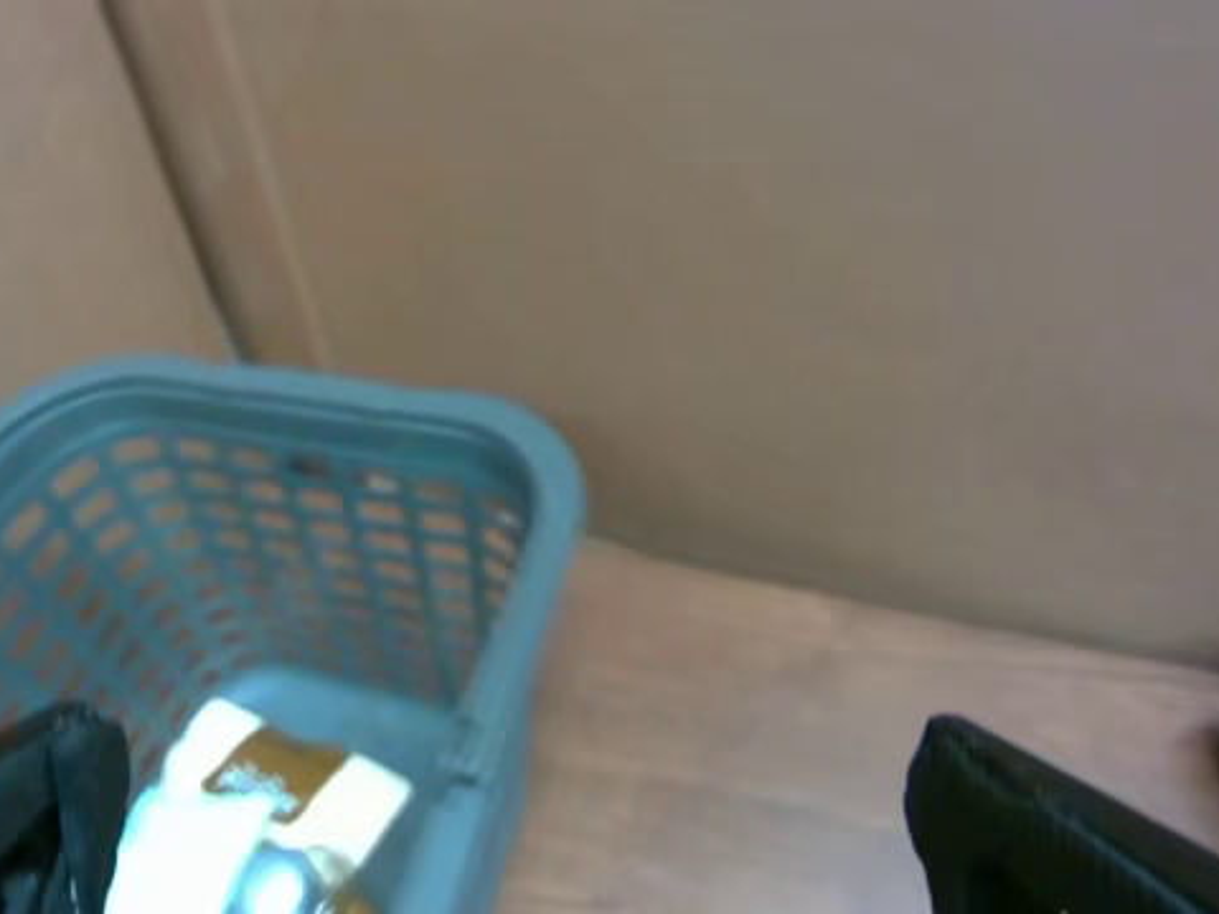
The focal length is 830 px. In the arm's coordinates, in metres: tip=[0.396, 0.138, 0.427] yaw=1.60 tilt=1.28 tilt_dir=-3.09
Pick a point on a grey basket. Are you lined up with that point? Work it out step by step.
Grey basket: pixel (265, 536)
Where the gripper would land if it went straight down: below the image
Gap right in the image: about -0.164 m
Gap up in the image: about 0.275 m
Image right, in the arm's axes = (cos(yaw), sin(yaw)) = (cos(1.60), sin(1.60)) = (-0.029, 1.000)
Image up, in the arm's axes = (-sin(yaw), cos(yaw)) = (-1.000, -0.029)
Move = gap right * image right + gap up * image up = -0.164 * (-0.029, 1.000) + 0.275 * (-1.000, -0.029) = (-0.270, -0.172) m
New position = tip + move = (0.396, 0.138) + (-0.270, -0.172) = (0.126, -0.034) m
Distance to move = sqrt((-0.270)^2 + (-0.172)^2) = 0.320 m
Lined up (within 0.02 m)? 0.320 >= 0.02, so no
